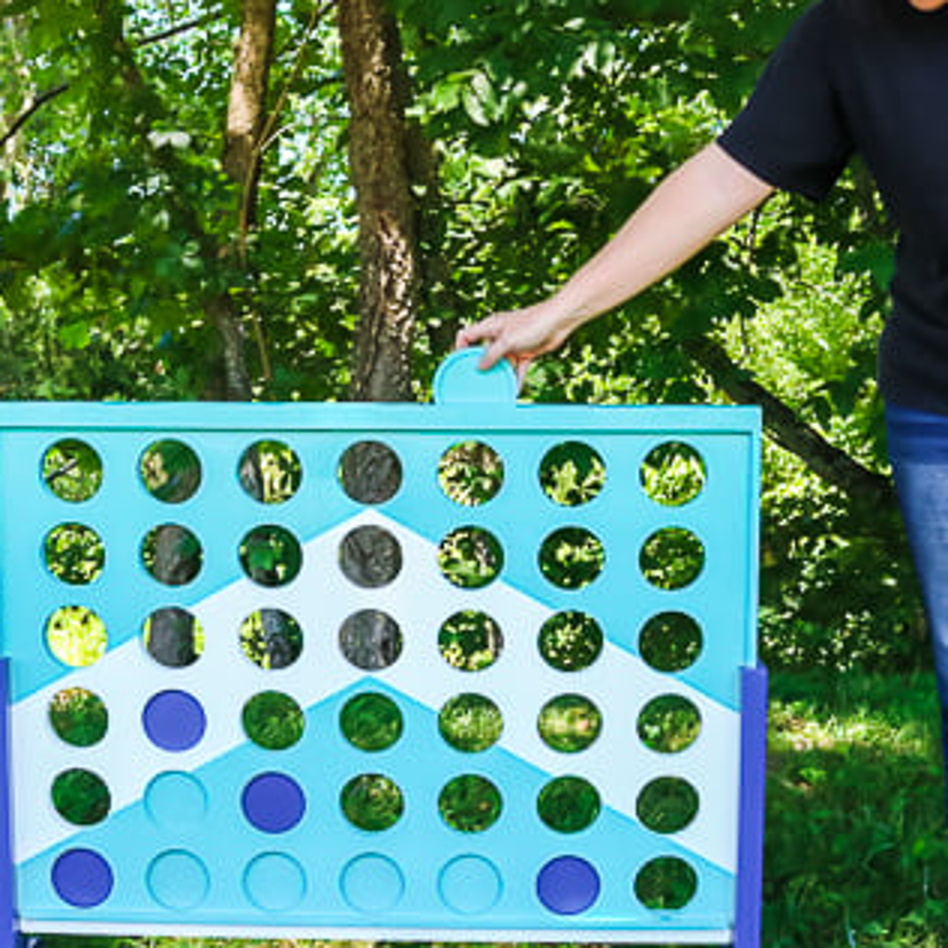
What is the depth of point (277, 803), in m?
2.600
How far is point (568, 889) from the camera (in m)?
2.562
